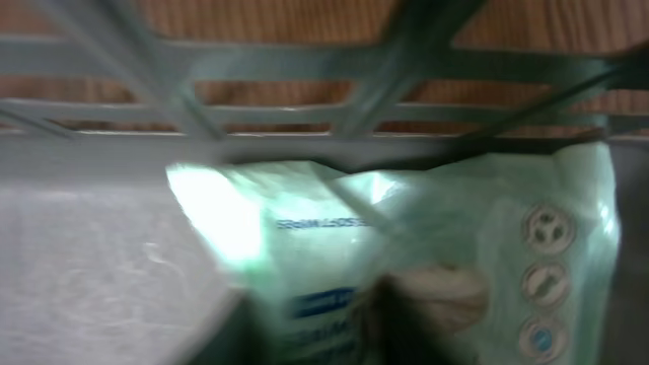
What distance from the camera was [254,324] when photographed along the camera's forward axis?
0.226ft

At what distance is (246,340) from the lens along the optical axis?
0.063 meters

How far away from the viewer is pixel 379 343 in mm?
87

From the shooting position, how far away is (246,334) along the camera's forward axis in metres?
0.064

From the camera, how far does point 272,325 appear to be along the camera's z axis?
0.083m
